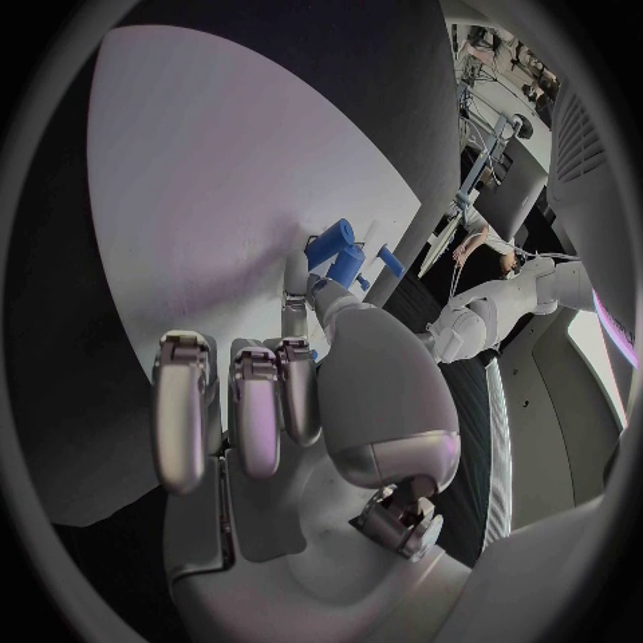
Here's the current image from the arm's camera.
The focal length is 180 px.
The range from the camera to the point at (x=189, y=292) is 88 mm.
The range from the camera to the point at (x=204, y=138) is 50 mm.
The range from the camera to the point at (x=233, y=291) is 115 mm.
The range from the camera to the point at (x=433, y=212) is 384 mm.
The range from the camera to the point at (x=224, y=260) is 95 mm.
